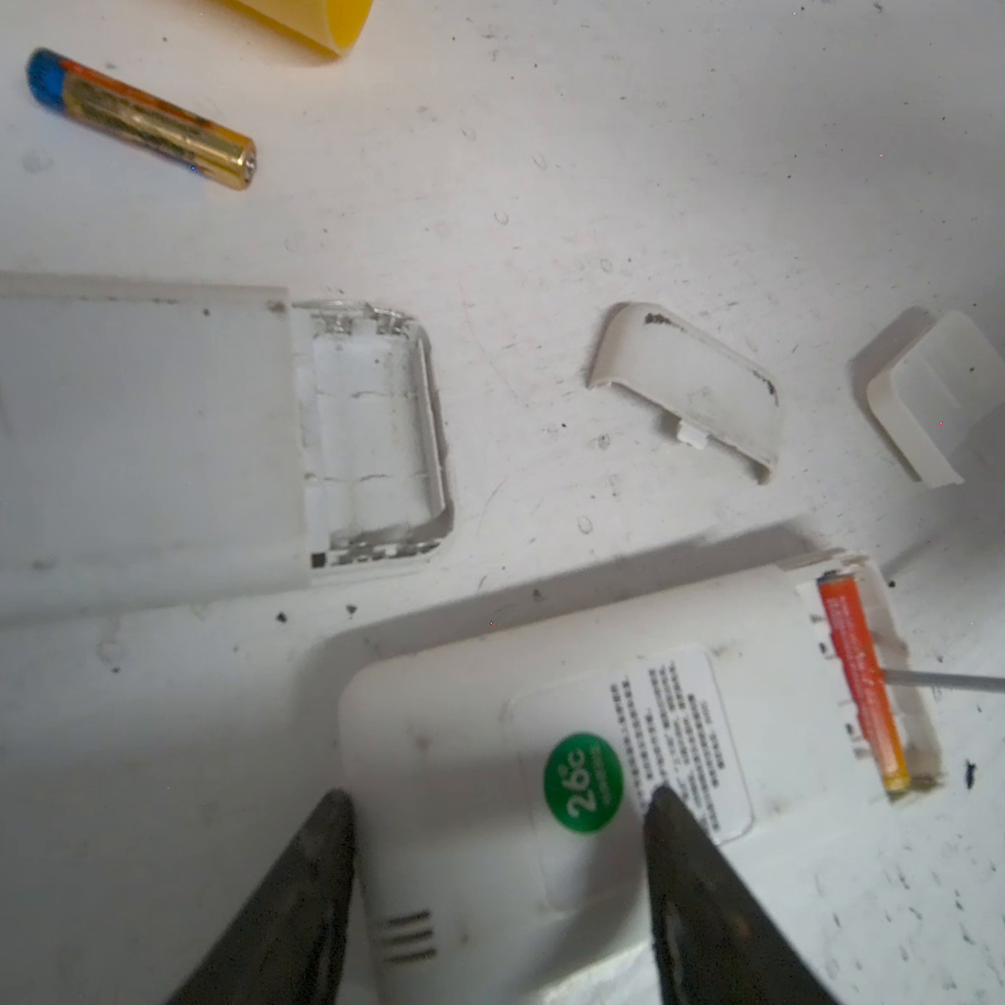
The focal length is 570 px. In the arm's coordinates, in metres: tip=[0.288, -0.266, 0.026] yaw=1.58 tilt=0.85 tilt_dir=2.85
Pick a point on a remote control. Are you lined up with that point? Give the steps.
Remote control: pixel (444, 697)
Going straight down, the gripper lands at: (492, 816)
Error right in the picture ≈ -0.009 m
Error up in the picture ≈ 0.017 m
Picture right, in the arm's axes = (cos(yaw), sin(yaw)) = (cos(1.58), sin(1.58)) = (-0.009, 1.000)
Picture up, in the arm's axes = (-sin(yaw), cos(yaw)) = (-1.000, -0.009)
Move = error right × picture right + error up × picture up = -0.009 × (-0.009, 1.000) + 0.017 × (-1.000, -0.009) = (-0.017, -0.009) m
Goal = tip + move = (0.288, -0.266) + (-0.017, -0.009) = (0.271, -0.275) m
Length of the move = √((-0.017)² + (-0.009)²) = 0.019 m
Lined up (within 0.02 m)? 0.019 < 0.02, so yes
